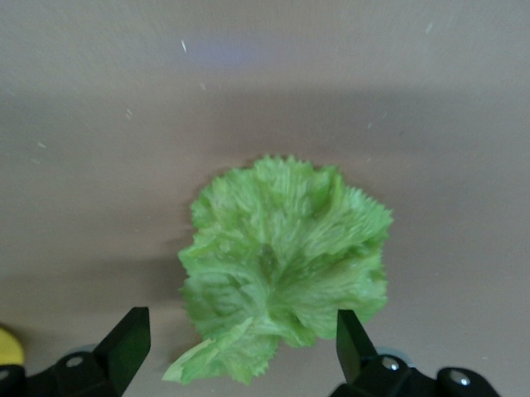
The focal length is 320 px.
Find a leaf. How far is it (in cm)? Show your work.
Position in the image: (286, 268)
Edges: (181, 263), (386, 288)
Size in pixels = sqrt((386 - 181)**2 + (288 - 263)**2) = 207 px
True size ~ 11.3 cm
Distance = focal length * true size / size in pixels = 320 * 11.3 / 207 = 17.5 cm
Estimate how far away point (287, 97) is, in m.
0.155
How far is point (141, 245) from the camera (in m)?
0.176
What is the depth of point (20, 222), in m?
0.164
